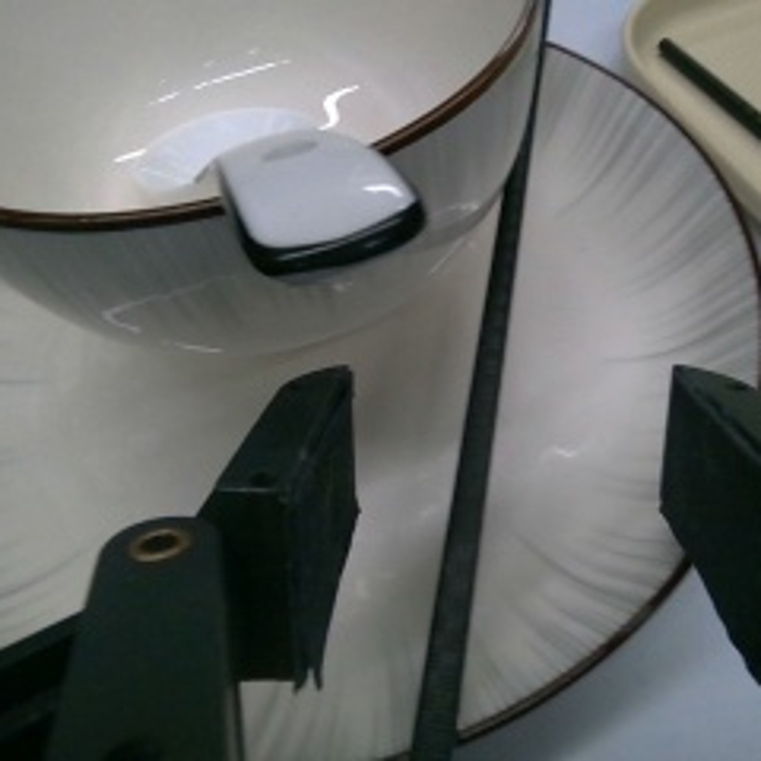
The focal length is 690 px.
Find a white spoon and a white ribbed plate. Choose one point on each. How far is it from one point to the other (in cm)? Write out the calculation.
White spoon: at (315, 198), depth: about 6.7 cm
White ribbed plate: at (7, 461), depth: about 14.4 cm
Difference across the image: about 8.6 cm
Depth difference = 14.4 - 6.7 = 7.7 cm
Total distance = sqrt(difference across the image^2 + depth difference^2) = sqrt(8.6^2 + 7.7^2) = 11.5 cm
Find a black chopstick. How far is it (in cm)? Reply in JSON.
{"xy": [483, 413], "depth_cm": 14.3}
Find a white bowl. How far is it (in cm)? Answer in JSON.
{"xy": [198, 96], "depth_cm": 16.2}
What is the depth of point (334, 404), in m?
0.089
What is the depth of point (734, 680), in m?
0.120
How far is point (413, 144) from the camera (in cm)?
9.3
